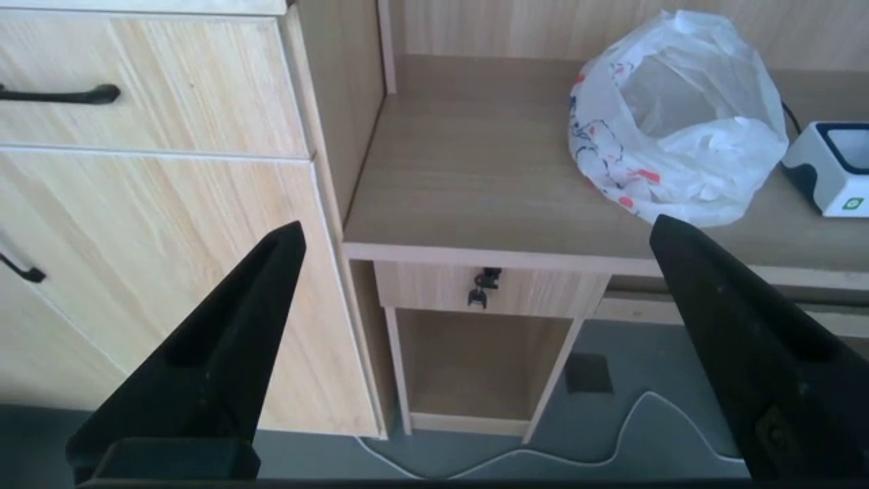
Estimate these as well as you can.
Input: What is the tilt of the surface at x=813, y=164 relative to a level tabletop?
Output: About 88°.
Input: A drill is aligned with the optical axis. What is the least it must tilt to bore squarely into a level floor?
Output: About 40°.
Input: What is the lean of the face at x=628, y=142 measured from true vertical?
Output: About 13°.
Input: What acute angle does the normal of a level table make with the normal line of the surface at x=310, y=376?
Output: About 87°.
